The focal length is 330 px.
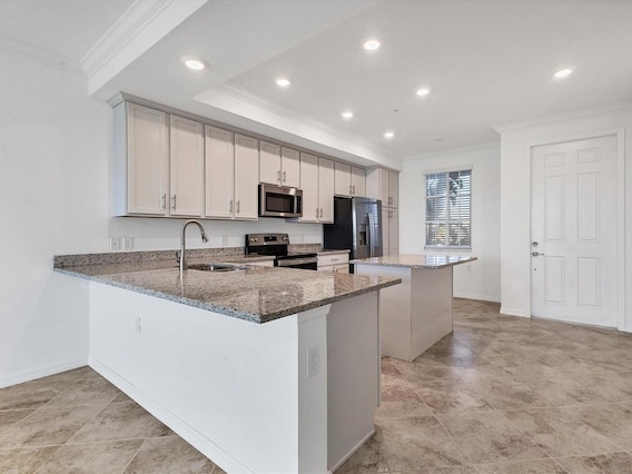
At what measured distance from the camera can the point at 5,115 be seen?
2.64 m

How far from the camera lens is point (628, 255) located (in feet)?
11.9

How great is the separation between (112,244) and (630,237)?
5.51 m

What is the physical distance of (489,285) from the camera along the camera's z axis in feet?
17.9

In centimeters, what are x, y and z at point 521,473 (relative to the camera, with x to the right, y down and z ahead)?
(98, 112, 153)

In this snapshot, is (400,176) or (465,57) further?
(400,176)

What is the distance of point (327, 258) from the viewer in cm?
486

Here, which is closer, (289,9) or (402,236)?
(289,9)

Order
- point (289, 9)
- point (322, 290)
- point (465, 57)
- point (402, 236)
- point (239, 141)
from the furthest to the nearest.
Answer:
point (402, 236) > point (239, 141) > point (465, 57) > point (289, 9) > point (322, 290)

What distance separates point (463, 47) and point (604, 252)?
10.3 ft

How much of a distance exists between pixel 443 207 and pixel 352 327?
4942 millimetres

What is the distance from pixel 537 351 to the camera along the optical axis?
3.11 meters

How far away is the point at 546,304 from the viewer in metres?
4.24

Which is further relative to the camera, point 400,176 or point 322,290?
point 400,176

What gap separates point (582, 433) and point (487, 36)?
107 inches

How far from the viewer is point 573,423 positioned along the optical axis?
1.93 meters

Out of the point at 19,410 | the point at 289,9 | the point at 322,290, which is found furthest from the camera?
the point at 19,410

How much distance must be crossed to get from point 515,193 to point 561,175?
1.80ft

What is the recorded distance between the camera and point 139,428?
6.54 feet

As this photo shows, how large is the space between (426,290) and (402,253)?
3.39 meters

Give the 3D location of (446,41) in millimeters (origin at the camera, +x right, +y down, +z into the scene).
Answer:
(1012, -1507, 2500)

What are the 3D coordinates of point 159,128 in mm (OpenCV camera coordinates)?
(-1467, -1024, 3172)

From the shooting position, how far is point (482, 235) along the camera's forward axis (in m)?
5.54
